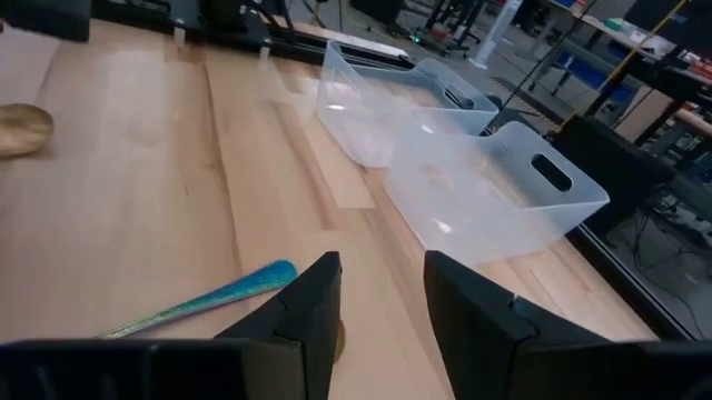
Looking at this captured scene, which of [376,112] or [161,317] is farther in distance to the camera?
[376,112]

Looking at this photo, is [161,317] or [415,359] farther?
[415,359]

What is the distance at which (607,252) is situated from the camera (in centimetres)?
41.0

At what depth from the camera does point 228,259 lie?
0.248 metres

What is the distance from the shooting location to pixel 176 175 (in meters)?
0.285

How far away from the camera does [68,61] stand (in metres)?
0.341

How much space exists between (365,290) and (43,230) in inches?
8.20

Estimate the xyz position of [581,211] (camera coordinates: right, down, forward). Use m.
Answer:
(0.213, 0.009, 0.337)

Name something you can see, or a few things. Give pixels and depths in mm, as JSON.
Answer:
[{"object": "teal handle", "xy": [206, 300], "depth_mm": 215}]

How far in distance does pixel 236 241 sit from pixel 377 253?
0.114 metres

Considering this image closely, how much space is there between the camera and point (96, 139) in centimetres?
28.3

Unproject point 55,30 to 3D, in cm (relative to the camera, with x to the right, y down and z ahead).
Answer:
(-13.6, -7.8, 16.2)

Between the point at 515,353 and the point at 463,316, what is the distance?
0.063ft

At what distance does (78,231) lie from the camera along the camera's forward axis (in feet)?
0.729

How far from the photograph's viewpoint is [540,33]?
4.508m

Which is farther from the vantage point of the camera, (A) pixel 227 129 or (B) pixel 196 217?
(A) pixel 227 129

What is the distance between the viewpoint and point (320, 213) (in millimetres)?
314

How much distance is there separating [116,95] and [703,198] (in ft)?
9.299
